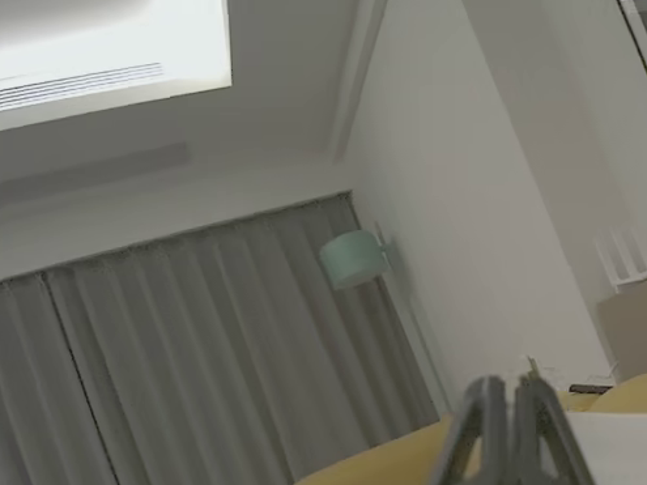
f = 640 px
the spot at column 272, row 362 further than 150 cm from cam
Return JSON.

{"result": true}

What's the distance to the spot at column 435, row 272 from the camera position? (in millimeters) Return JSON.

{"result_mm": 2862}

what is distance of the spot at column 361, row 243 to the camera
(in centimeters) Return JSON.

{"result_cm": 312.4}

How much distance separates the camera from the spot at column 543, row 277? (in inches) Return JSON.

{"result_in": 75.1}

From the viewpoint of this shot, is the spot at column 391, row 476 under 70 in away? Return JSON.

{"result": false}

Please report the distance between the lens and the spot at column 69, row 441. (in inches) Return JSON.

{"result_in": 130.2}

